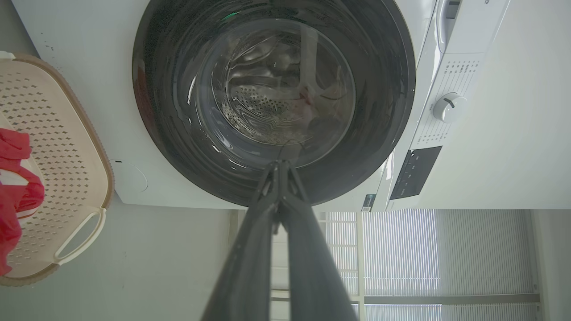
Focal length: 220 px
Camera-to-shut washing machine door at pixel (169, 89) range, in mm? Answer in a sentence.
The camera is 394 mm from the shut washing machine door at pixel (169, 89).
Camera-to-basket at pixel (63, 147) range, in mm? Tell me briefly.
The camera is 407 mm from the basket at pixel (63, 147).
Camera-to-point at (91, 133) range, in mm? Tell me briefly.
The camera is 397 mm from the point at (91, 133).
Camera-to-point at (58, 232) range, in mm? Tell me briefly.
The camera is 368 mm from the point at (58, 232).
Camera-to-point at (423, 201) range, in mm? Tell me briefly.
The camera is 596 mm from the point at (423, 201).
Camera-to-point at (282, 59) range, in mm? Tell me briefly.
The camera is 425 mm from the point at (282, 59).
